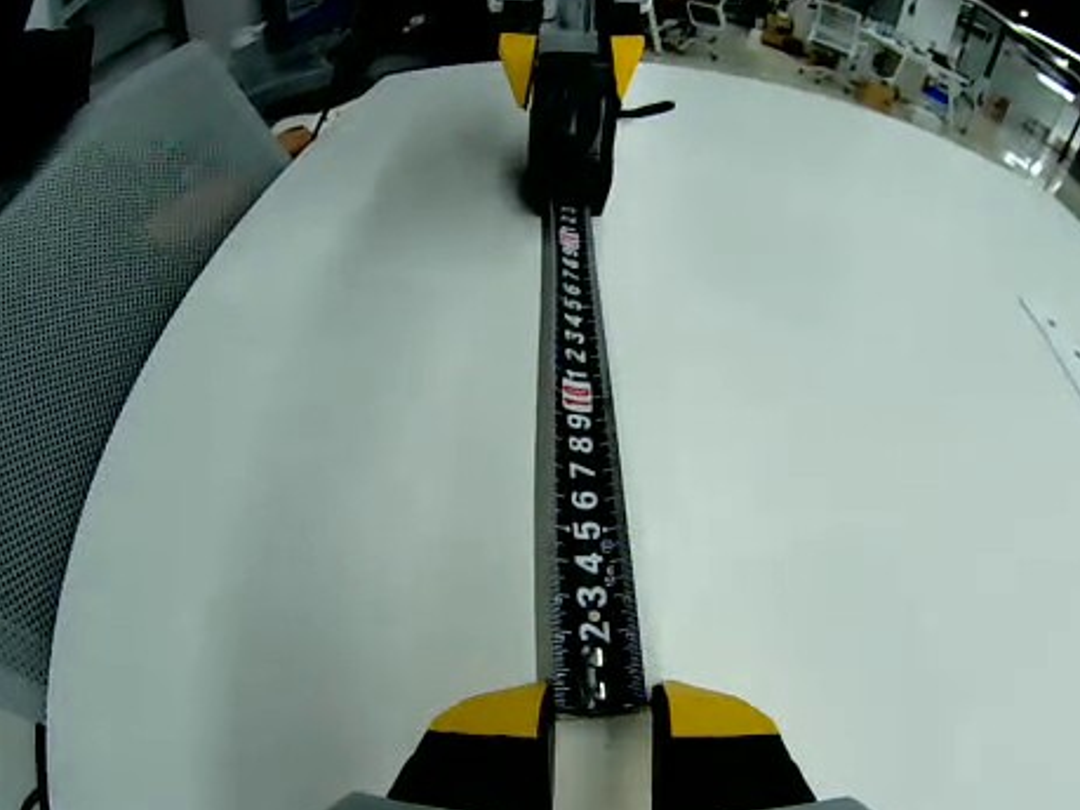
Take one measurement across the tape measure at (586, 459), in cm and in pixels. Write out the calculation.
True size ≈ 2.5 cm
Edge pixels: (539, 465), (616, 456)
Size in the image = sqrt((616 - 539)^2 + (465 - 456)^2) = 78 px
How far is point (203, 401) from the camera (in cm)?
16.6
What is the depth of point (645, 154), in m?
0.311
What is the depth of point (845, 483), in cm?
17.3
